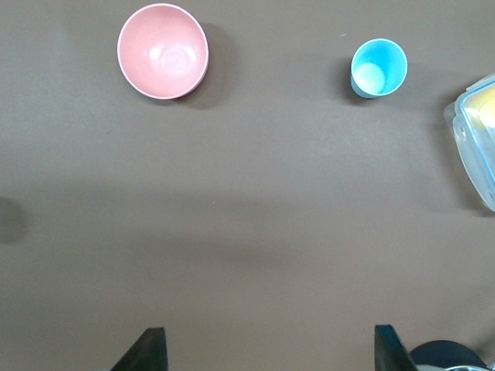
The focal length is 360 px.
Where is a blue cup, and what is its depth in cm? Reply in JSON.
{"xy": [379, 62], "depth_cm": 54.4}
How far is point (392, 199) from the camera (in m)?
0.586
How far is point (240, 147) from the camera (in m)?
0.583
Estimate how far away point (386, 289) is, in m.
0.605
